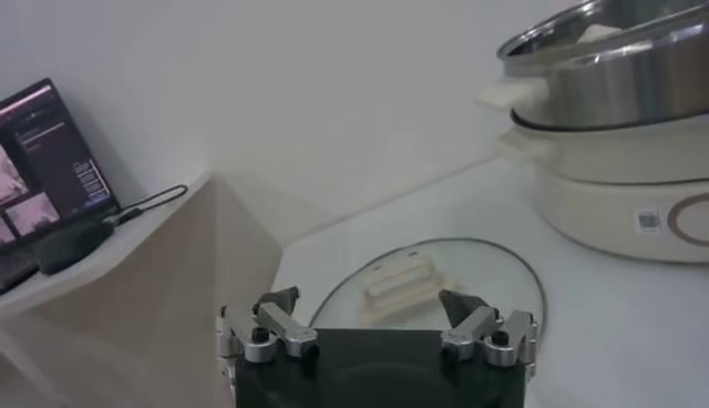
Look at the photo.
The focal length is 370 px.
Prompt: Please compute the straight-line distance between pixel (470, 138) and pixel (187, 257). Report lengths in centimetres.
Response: approximately 60.9 cm

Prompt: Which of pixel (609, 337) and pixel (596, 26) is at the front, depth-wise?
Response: pixel (609, 337)

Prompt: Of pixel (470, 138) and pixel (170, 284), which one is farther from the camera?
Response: pixel (170, 284)

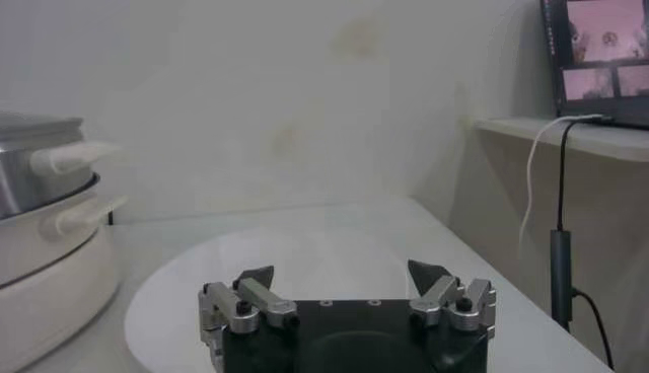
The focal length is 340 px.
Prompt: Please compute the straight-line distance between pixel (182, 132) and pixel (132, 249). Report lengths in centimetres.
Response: approximately 23.0 cm

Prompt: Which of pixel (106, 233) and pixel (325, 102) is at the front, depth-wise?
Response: pixel (106, 233)

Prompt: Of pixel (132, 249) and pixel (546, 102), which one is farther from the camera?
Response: pixel (546, 102)

